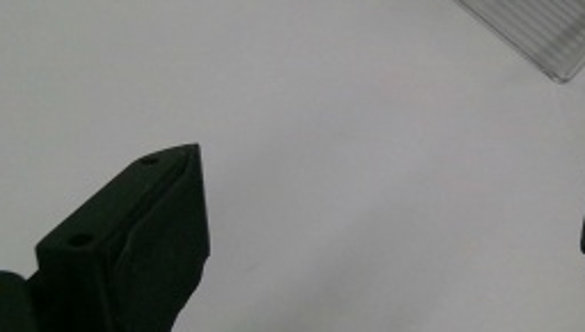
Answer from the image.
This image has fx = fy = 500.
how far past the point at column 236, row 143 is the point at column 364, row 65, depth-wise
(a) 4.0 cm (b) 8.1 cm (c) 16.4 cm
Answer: a
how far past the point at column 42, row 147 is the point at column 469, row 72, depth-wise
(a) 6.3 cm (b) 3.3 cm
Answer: a
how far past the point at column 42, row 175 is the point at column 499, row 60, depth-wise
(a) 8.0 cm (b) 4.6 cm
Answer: a
